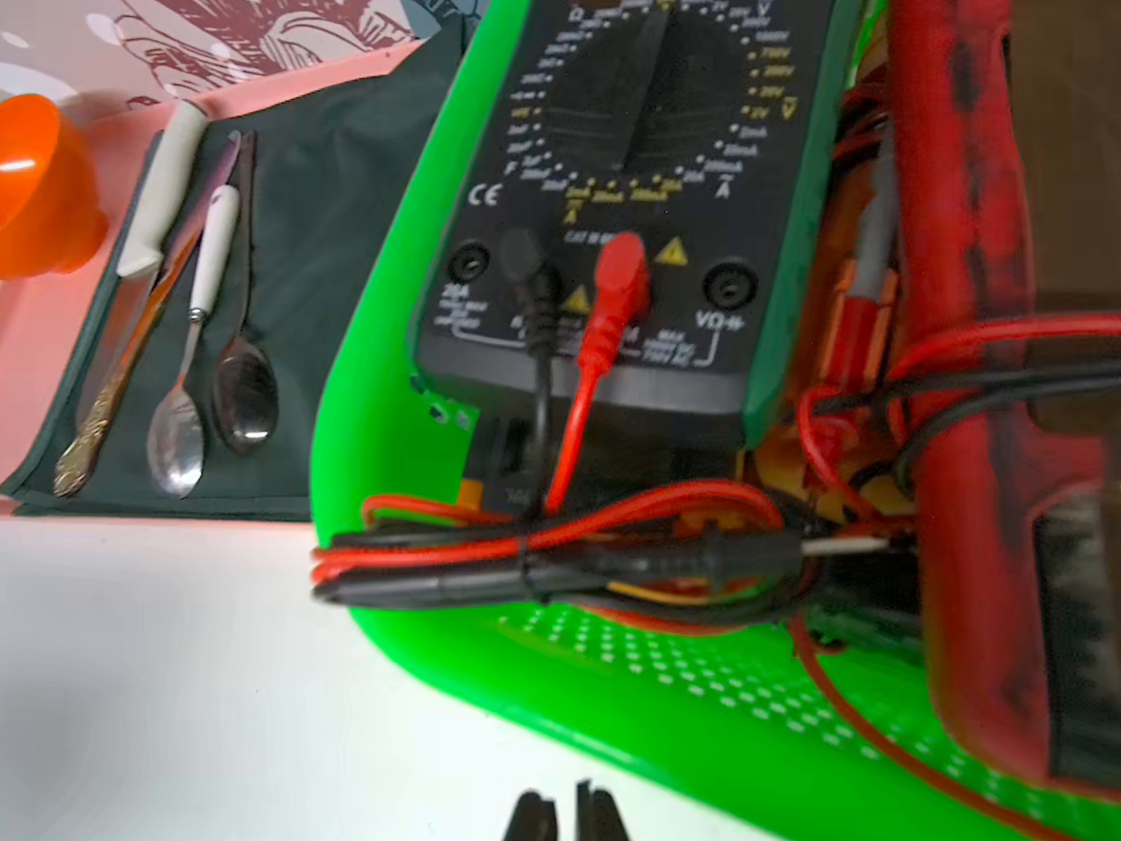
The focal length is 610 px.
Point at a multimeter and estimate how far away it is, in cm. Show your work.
Location: (658, 126)
Endpoints: (480, 135), (821, 209)
Span in the image = sqrt((821 - 480)**2 + (209 - 135)**2) = 349 px
True span ~ 7.6 cm
Distance = focal length * true span / span in the image = 610 * 7.6 / 349 = 13.3 cm
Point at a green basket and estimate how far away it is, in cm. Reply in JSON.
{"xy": [707, 715], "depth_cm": 12.6}
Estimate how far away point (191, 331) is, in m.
0.33
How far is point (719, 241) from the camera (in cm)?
11.3
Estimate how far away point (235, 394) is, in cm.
30.2
